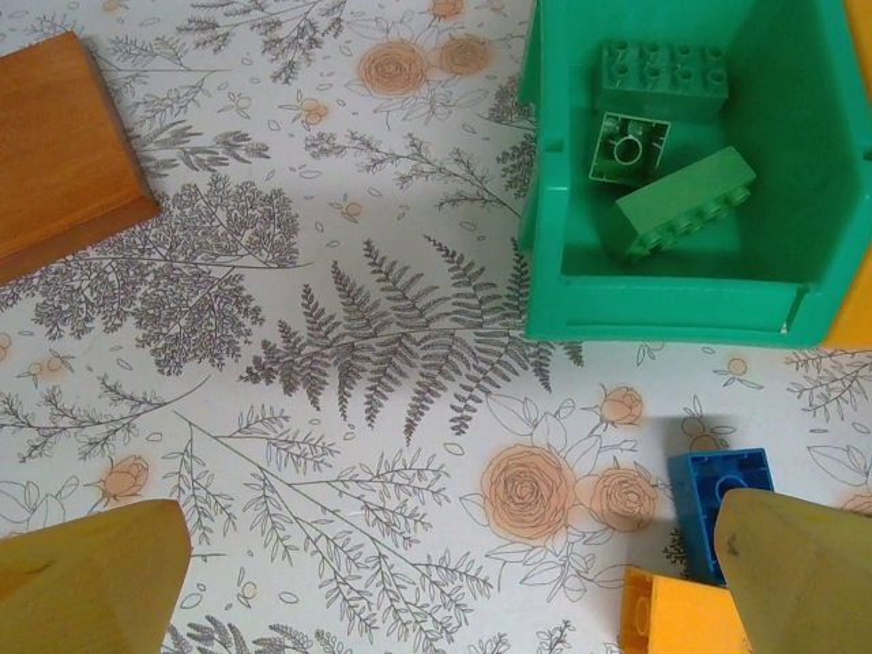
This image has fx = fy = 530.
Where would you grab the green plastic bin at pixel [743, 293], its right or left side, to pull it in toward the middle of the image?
left
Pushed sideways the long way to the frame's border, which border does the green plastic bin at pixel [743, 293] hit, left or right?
left
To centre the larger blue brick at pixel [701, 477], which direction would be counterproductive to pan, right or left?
left
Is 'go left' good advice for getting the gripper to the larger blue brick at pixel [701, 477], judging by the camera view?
no
